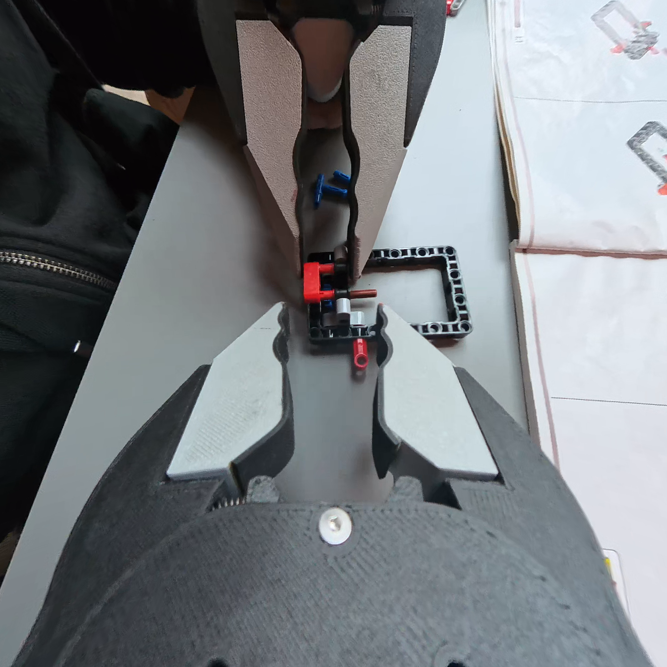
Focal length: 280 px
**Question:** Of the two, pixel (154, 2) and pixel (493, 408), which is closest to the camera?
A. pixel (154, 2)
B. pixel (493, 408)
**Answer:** B

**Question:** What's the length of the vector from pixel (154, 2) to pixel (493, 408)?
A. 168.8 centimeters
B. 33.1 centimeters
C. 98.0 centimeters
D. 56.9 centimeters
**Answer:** B

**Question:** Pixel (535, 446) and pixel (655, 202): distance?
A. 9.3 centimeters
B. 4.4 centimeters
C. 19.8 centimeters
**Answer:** C

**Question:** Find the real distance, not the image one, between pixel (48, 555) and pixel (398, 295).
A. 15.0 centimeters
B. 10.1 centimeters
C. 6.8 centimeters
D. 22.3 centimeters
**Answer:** D

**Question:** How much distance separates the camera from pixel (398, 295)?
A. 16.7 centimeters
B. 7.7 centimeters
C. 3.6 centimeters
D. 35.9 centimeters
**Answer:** A

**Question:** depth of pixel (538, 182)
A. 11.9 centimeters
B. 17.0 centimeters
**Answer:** B

